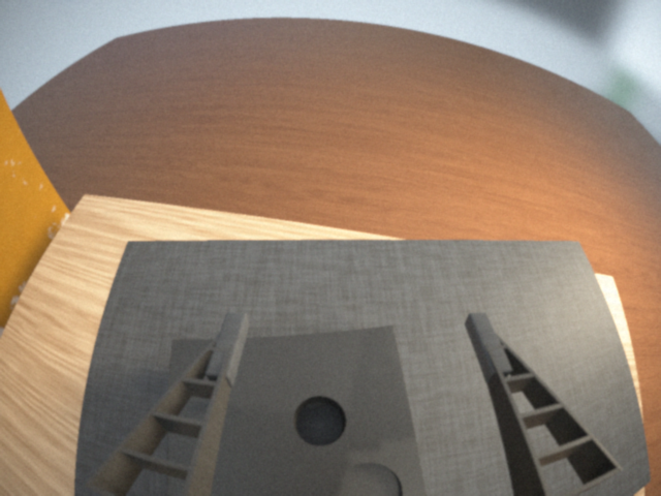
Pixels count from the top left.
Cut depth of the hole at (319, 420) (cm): 3 cm
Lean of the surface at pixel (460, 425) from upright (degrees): 90°
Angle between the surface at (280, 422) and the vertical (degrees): 90°
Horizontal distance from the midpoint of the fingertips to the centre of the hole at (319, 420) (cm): 4 cm
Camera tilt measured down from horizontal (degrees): 53°
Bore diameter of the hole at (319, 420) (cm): 3 cm
